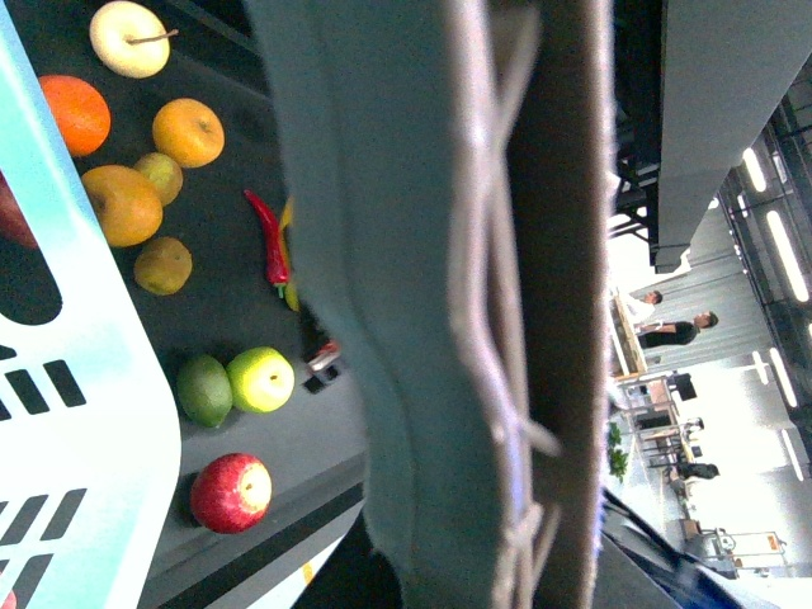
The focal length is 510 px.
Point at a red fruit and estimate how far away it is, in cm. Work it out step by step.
Pixel: (232, 487)
Endpoints: (190, 493), (270, 493)
Size in pixels = 270 - 190 = 80 px
Physical size ≈ 7.8 cm
Depth = focal length × physical size / size in pixels = 510 × 7.8 / 80 = 49.7 cm
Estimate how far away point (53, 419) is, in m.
0.220
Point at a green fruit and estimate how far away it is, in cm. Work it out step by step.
Pixel: (204, 387)
Endpoints: (193, 357), (216, 426)
Size in pixels = √((216 - 193)² + (426 - 357)²) = 73 px
Physical size ≈ 7.7 cm
Depth = focal length × physical size / size in pixels = 510 × 7.7 / 73 = 53.8 cm
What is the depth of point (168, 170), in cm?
55.9
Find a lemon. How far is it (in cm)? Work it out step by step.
Pixel: (165, 259)
Endpoints: (151, 290), (176, 239)
Size in pixels = √((176 - 151)² + (290 - 239)²) = 57 px
Physical size ≈ 6.1 cm
Depth = focal length × physical size / size in pixels = 510 × 6.1 / 57 = 54.6 cm
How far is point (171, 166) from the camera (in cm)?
56.7
